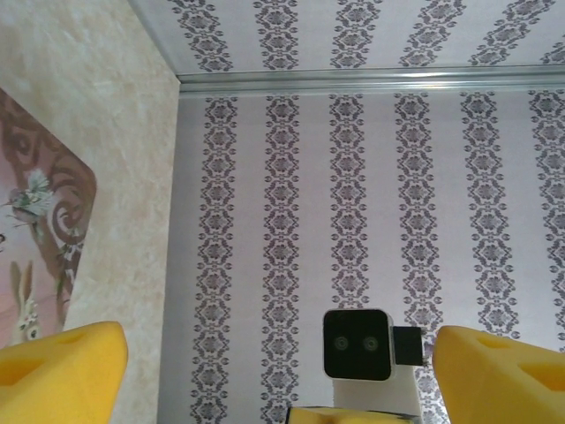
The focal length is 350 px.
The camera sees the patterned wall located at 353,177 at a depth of 70.5 cm.
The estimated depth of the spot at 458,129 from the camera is 70.4 cm.
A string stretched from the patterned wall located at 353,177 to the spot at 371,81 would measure 20.5 cm.
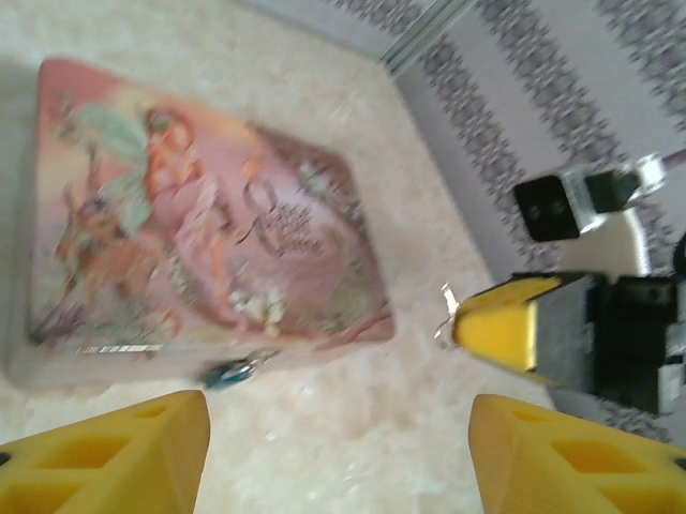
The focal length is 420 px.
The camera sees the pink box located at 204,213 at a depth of 26.2 cm.
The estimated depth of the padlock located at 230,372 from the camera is 27.1 cm.
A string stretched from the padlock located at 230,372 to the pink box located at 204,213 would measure 10.2 cm.
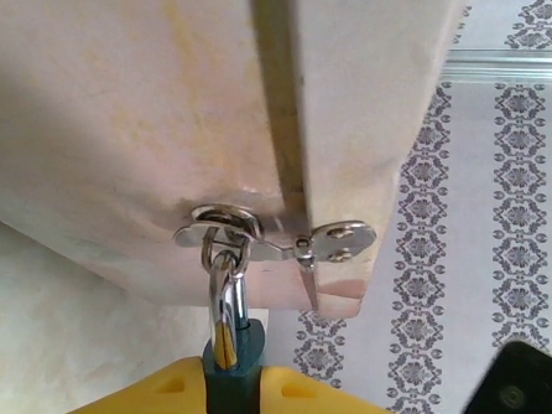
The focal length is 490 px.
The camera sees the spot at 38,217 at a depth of 10.4 cm.
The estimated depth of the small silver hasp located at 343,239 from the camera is 8.5 cm.
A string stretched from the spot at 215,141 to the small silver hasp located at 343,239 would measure 3.2 cm.
